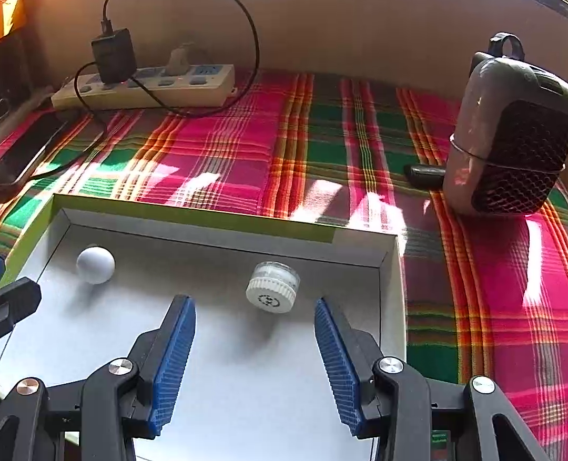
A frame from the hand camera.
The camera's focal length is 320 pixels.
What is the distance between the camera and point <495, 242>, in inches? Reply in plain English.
Along the camera's viewing axis, point <495, 242> is 9.1 in out.

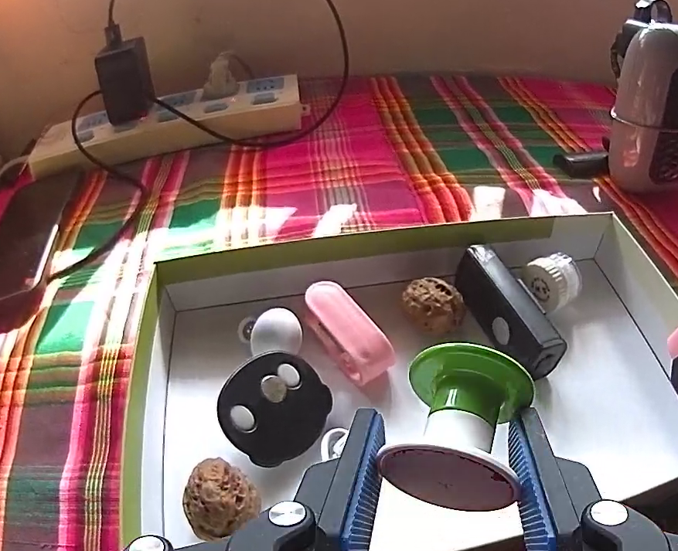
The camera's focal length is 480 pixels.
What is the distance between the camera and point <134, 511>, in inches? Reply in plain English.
Along the camera's viewing axis, point <134, 511> is 5.5 in out.

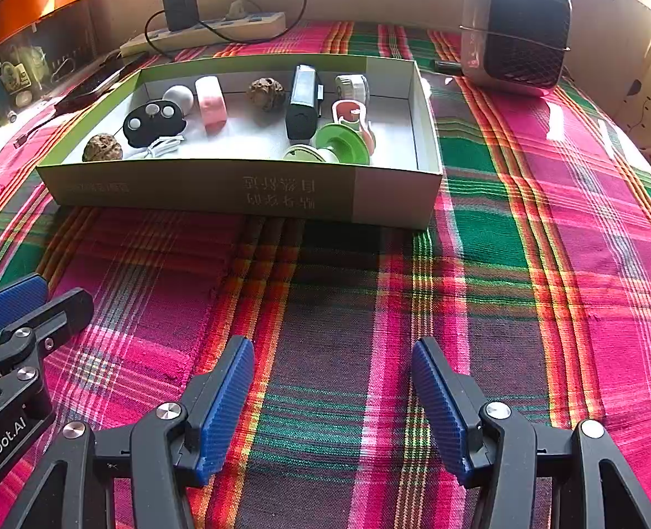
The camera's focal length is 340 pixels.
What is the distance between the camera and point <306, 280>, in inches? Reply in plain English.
Along the camera's viewing axis, point <306, 280> is 5.7 in out.

